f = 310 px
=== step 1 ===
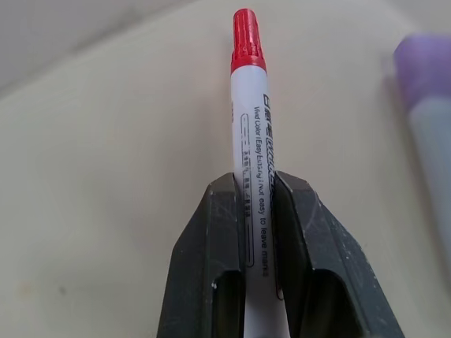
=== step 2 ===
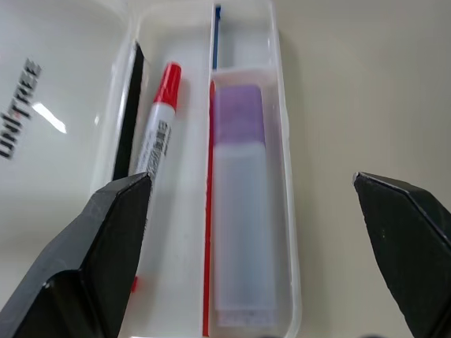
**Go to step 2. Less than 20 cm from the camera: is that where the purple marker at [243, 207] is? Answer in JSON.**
{"value": true}

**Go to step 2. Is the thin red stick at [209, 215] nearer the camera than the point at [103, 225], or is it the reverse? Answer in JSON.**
{"value": "point at [103, 225]"}

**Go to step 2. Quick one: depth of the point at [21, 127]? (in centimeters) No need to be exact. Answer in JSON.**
{"value_cm": 15}

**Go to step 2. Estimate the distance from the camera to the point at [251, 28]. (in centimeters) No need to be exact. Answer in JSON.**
{"value_cm": 20}

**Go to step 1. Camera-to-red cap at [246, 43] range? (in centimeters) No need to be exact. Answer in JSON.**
{"value_cm": 11}

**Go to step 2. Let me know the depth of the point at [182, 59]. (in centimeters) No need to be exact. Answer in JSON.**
{"value_cm": 20}

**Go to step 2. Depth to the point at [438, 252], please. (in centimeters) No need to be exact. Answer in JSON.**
{"value_cm": 6}

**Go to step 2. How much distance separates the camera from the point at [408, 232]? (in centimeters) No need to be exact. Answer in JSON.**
{"value_cm": 7}

